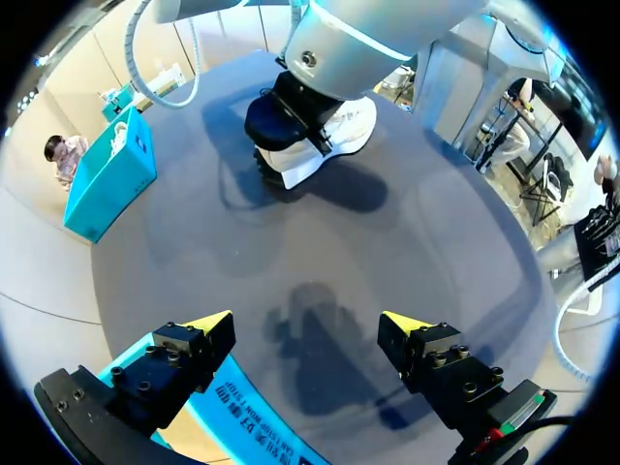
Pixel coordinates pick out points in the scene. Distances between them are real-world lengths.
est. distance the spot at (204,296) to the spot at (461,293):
43 cm
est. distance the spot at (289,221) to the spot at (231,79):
69 cm
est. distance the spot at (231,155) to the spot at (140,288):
34 cm
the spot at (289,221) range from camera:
33 cm
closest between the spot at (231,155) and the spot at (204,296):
the spot at (204,296)
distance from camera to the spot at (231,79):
58 cm
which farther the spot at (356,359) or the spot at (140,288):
the spot at (140,288)
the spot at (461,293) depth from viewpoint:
27 cm
